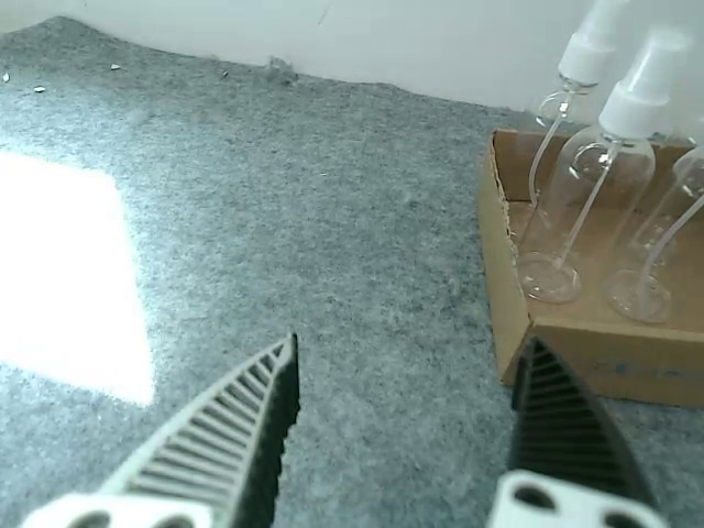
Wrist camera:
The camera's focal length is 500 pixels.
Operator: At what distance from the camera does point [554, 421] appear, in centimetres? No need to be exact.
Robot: 9
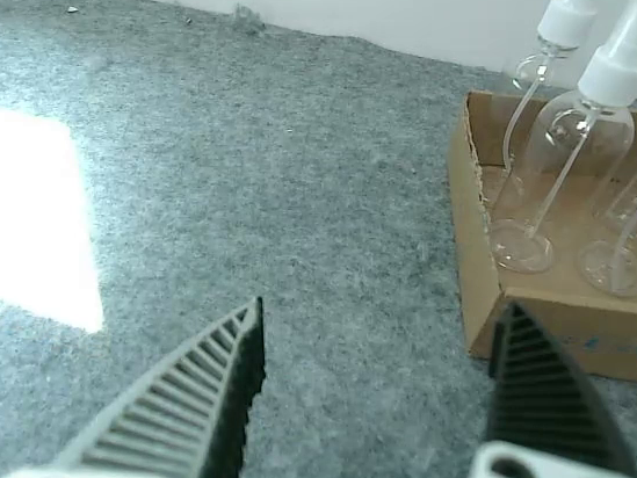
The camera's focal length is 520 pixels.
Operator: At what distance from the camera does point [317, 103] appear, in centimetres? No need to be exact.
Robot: 39
